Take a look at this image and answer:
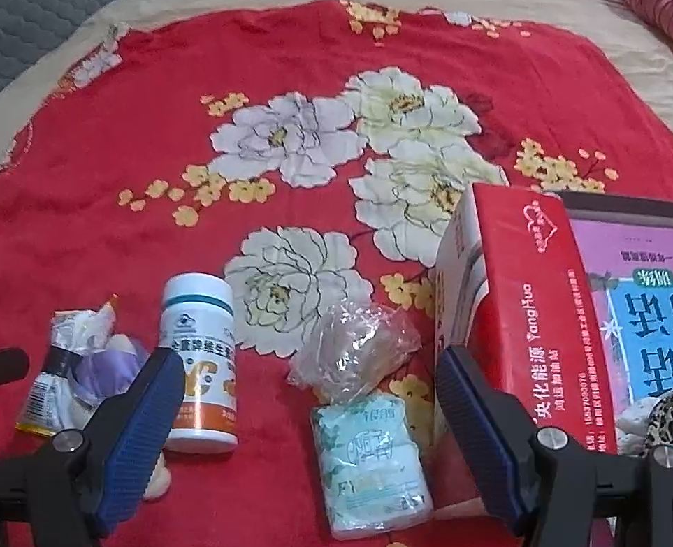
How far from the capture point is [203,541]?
193mm

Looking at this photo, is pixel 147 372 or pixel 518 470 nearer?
pixel 518 470

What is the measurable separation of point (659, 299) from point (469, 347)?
0.705 feet

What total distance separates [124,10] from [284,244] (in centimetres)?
79.6

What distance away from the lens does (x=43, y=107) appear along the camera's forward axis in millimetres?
498

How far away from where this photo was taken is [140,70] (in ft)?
1.735

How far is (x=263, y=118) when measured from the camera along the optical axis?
44.1 cm

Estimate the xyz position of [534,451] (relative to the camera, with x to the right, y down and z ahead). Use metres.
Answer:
(0.041, 0.037, 0.076)

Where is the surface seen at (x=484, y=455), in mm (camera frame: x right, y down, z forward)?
(32, 40, 83)

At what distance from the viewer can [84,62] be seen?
0.565 meters

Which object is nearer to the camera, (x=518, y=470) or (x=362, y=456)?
(x=518, y=470)

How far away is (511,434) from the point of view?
81mm

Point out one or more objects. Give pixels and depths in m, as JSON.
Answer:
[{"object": "bottle", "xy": [199, 366], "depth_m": 0.231}, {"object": "tissue pack", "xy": [374, 457], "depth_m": 0.208}]

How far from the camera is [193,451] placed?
0.739 feet

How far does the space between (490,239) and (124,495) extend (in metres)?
0.202

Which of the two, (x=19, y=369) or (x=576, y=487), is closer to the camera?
(x=576, y=487)

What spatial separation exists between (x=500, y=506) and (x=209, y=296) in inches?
8.71

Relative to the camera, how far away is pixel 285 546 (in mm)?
193
